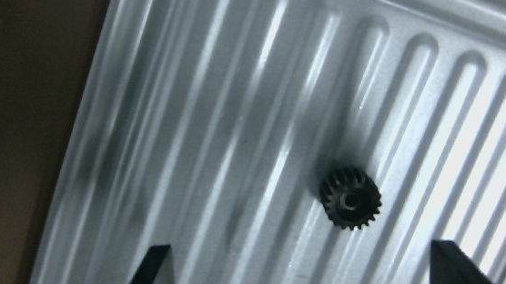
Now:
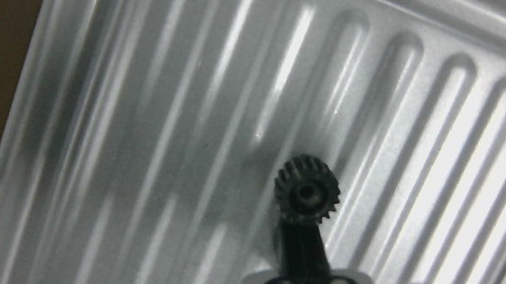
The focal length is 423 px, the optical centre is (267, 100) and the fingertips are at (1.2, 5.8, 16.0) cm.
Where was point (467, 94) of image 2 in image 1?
[479, 87]
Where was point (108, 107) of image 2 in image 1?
[159, 111]
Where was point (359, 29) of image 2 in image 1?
[380, 32]
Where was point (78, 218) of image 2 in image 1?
[133, 211]
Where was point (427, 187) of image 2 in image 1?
[445, 173]
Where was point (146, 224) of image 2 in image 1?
[193, 214]
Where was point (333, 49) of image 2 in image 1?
[357, 51]
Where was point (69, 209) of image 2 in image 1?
[125, 203]
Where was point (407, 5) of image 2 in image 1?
[422, 10]
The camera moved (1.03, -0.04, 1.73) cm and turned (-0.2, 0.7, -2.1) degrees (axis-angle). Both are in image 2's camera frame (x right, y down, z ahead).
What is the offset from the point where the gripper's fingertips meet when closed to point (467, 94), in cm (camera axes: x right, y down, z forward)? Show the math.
Match in image 1: (479, 87)
Lens distortion: small
With the camera's turn undone = (479, 87) rotated by (0.2, -0.7, 2.1) degrees = (473, 93)
Parallax in x = 473 - 467 = 6 px, too small to triangulate
Depth ≈ 14.8 cm
Right of the camera = (x - centre x) × depth / focal length = (467 - 267) × 14.8 / 423 = 7.0 cm
Down from the camera = (y - centre y) × depth / focal length = (94 - 100) × 14.8 / 423 = -0.2 cm
Offset = (right, down, depth) - fingertips = (7.0, -0.2, 14.8) - (1.2, 5.8, 16.0) = (5.8, -6.0, -1.2) cm
Between the fingers? no
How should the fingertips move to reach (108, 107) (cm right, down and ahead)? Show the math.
Match in image 1: (159, 111)
Lens distortion: small
With the camera's turn undone = (159, 111) rotated by (0.2, -0.7, 2.1) degrees = (153, 105)
Parallax in x = 153 - 108 = 45 px
Pixels from centre = 153 - 267 = -114 px
Depth = (focal length × move right - pixels from centre × move ahead) / parallax = (423 × 1.03 - (-114) × 1.73) / 45 = (435.69 - (-197.22)) / 45 = 632.91 / 45 = 14.1 cm
Right of the camera = (x - centre x) × depth / focal length = (108 - 267) × 14.1 / 423 = -5.3 cm
Down from the camera = (y - centre y) × depth / focal length = (107 - 100) × 14.1 / 423 = 0.2 cm
Offset = (right, down, depth) - fingertips = (-5.3, 0.2, 14.1) - (1.2, 5.8, 16.0) = (-6.5, -5.6, -1.9) cm
Between the fingers? no
